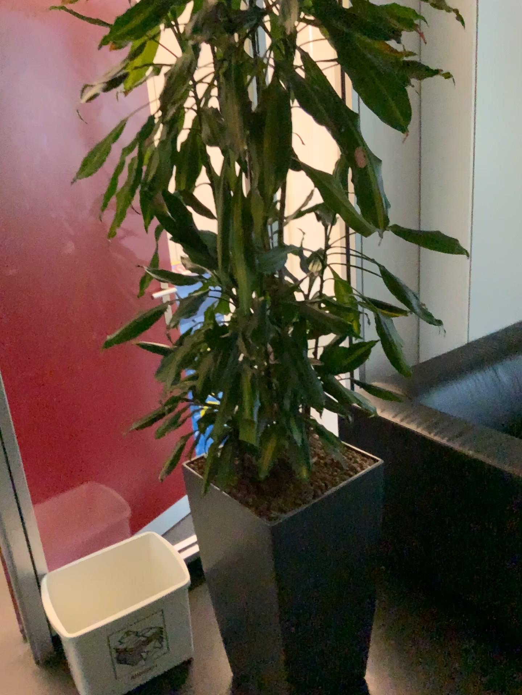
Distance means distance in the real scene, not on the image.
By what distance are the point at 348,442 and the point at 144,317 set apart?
1040mm

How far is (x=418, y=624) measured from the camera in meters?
1.93

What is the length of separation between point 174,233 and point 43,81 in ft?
3.09

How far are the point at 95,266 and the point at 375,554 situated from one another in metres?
1.34

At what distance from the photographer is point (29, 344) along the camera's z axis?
6.14 feet

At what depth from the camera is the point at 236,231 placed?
1058 millimetres

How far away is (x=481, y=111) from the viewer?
2377 millimetres

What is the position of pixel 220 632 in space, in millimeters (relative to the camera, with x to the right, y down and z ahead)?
(-120, 885, 1757)

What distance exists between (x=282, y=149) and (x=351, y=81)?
0.56ft

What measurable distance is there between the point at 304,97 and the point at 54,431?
1459 millimetres

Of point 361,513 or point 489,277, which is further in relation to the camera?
point 489,277

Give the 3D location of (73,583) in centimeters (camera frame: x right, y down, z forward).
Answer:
(-62, 81, 192)

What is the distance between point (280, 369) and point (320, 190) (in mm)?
363

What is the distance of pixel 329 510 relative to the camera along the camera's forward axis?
4.68 feet

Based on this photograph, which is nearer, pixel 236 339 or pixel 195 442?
pixel 236 339

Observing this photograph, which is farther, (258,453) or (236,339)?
(258,453)

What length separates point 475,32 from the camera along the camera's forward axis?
90.7 inches

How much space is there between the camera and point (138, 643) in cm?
176

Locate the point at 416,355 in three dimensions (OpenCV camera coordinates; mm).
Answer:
(706, 71, 2631)

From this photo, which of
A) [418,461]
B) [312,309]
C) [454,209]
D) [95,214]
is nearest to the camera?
[312,309]

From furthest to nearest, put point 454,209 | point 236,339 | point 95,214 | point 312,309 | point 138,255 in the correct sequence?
point 454,209 → point 138,255 → point 95,214 → point 312,309 → point 236,339

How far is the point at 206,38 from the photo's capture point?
996 millimetres

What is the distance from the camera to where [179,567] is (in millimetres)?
1968
